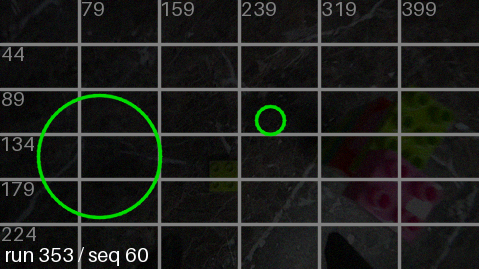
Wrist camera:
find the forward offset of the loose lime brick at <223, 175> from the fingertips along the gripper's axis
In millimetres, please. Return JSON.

{"answer_mm": 118}

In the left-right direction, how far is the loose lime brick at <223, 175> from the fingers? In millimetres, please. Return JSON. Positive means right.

{"right_mm": -29}

